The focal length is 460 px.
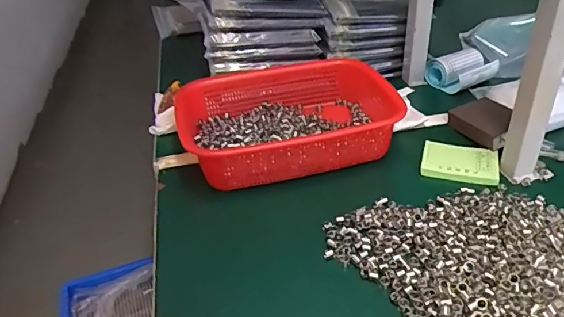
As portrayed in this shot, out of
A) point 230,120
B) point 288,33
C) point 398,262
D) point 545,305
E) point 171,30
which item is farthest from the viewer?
point 171,30

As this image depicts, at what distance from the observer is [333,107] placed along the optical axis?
732 millimetres

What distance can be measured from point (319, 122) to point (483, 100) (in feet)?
0.825

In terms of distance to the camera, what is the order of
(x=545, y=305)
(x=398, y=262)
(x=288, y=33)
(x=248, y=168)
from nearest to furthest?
(x=545, y=305) → (x=398, y=262) → (x=248, y=168) → (x=288, y=33)

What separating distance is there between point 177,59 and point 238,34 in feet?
1.536

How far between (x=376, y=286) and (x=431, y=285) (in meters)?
0.052

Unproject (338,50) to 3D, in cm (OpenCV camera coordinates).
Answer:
(9.8, -18.6, 78.3)

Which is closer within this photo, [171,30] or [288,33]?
[288,33]

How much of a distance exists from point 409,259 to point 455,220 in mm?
79

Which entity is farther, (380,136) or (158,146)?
(158,146)

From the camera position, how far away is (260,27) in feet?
2.516

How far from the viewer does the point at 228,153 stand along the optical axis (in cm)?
53.0

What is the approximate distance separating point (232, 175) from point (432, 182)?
0.252 meters

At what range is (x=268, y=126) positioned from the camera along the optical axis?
637mm

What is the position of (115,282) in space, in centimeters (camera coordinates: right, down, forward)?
(-41.3, 30.9, 118.9)

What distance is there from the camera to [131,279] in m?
1.181

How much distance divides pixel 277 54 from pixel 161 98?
20.4cm

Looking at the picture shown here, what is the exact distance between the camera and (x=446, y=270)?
439 millimetres

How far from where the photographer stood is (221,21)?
2.423ft

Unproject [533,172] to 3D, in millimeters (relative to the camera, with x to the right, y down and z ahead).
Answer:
(322, 18, 564)

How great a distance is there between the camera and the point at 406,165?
60.6 centimetres

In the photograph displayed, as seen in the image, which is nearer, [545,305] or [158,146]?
[545,305]

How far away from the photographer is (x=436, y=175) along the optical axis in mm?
580
